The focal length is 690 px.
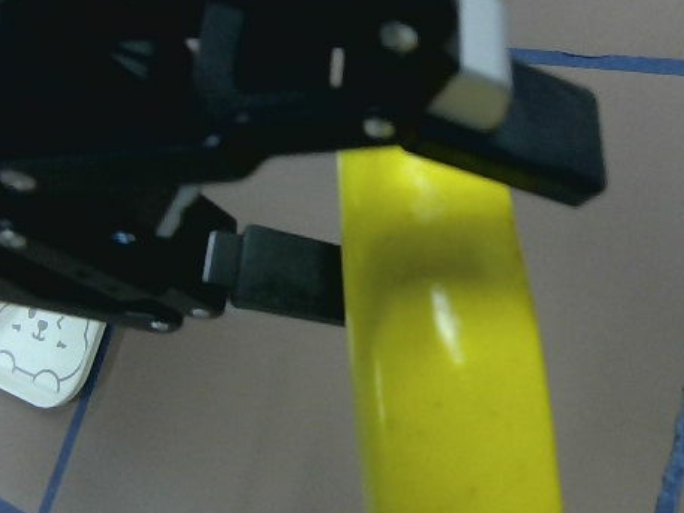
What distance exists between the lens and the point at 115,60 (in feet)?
0.29

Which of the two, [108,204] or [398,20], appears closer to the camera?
[398,20]

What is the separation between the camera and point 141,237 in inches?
5.68

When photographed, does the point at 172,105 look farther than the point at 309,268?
No

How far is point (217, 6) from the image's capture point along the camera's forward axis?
83mm

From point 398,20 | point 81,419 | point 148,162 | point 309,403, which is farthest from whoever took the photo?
point 81,419

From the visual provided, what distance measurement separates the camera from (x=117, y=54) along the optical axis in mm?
88

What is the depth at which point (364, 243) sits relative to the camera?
135mm

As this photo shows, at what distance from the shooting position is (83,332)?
552mm

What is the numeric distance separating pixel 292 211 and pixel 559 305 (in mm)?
197

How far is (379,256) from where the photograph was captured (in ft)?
0.43

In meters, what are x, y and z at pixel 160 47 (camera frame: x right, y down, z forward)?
(-0.023, -0.027, 0.089)

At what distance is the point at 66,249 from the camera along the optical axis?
0.13 meters

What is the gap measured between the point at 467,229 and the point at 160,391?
1.368 feet

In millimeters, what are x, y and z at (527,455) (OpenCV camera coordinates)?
(32, 35, 121)

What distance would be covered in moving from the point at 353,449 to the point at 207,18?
0.37 metres

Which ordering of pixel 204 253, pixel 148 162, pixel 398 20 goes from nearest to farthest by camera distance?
pixel 398 20
pixel 148 162
pixel 204 253

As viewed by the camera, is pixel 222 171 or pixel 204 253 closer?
pixel 222 171

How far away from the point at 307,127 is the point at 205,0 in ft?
0.07

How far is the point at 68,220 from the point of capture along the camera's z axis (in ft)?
0.42

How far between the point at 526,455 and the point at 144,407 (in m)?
0.43

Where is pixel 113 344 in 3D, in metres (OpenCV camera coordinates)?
(-0.170, 0.065, 0.536)

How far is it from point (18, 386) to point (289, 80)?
55.2 cm
